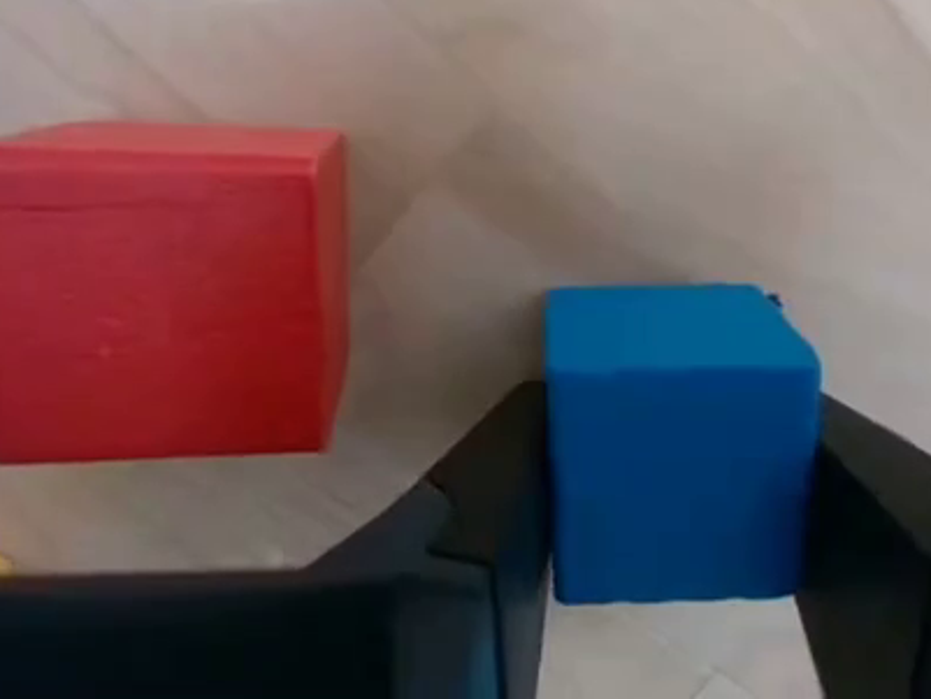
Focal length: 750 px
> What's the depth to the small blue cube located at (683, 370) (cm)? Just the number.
7.9
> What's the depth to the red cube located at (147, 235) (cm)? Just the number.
6.6
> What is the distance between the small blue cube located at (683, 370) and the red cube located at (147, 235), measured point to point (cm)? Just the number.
5.2
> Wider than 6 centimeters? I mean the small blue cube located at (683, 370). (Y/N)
N
